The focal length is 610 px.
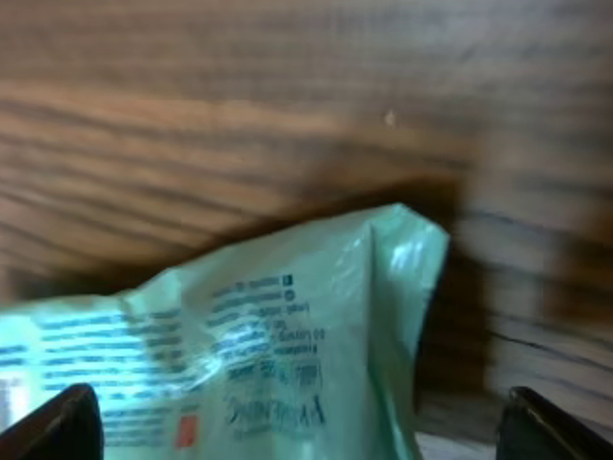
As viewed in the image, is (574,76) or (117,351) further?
(117,351)

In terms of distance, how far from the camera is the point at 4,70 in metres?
0.131

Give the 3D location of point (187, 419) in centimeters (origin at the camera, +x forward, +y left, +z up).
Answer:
(11.4, 2.2, -3.5)

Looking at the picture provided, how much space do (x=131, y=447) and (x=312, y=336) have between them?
0.043 m

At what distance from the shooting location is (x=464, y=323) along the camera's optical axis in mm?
114

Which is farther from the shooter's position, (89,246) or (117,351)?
(89,246)

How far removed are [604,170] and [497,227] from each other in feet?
0.062

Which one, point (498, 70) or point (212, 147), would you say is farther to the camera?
point (212, 147)

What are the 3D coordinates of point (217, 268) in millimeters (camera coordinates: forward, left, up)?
(115, 17, -7)

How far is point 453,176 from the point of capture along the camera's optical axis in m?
0.101

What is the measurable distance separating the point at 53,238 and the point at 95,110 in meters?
0.041

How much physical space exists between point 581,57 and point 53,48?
0.327 feet

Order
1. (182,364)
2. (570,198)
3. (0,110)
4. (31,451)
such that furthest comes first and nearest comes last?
(0,110)
(182,364)
(570,198)
(31,451)

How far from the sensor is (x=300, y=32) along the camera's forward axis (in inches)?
3.96

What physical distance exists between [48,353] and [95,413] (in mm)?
38

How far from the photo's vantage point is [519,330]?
0.110 m

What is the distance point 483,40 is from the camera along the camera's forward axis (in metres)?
0.090

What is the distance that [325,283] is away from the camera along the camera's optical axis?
0.102 metres

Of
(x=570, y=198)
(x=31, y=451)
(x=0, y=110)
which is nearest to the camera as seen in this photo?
(x=31, y=451)

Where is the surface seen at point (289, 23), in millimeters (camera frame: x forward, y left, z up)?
(100, 3, 35)

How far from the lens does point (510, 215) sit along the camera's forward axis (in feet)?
0.330

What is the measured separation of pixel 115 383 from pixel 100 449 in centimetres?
2.3

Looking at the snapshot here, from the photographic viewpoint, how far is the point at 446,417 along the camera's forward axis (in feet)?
0.414
